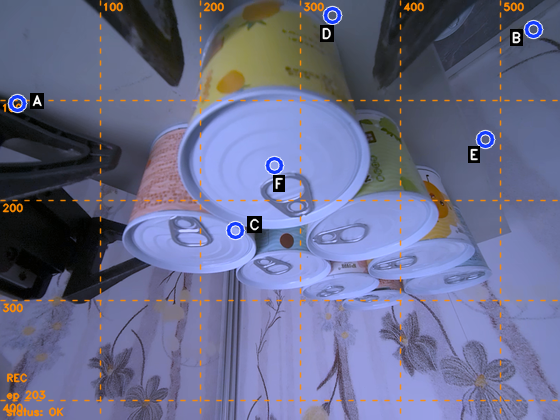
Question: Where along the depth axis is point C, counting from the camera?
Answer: 0.13m.

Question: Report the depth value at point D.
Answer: 0.10m.

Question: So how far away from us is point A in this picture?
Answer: 0.13m.

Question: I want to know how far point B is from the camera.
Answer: 0.44m.

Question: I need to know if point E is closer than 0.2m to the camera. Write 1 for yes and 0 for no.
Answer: 0

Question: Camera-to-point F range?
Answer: 0.09m.

